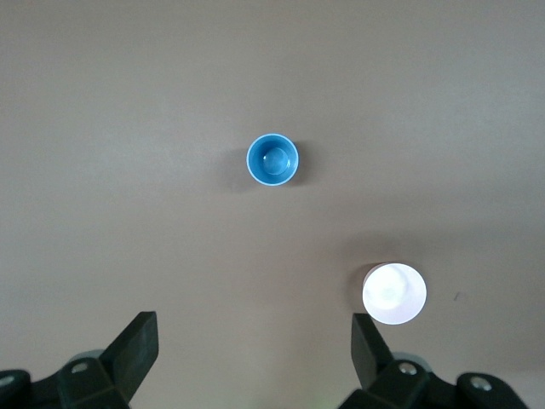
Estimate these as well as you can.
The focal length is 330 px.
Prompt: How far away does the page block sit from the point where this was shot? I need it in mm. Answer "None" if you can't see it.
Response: None

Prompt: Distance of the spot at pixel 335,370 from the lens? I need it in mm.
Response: 680 mm

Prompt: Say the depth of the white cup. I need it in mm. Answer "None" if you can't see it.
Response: 654 mm

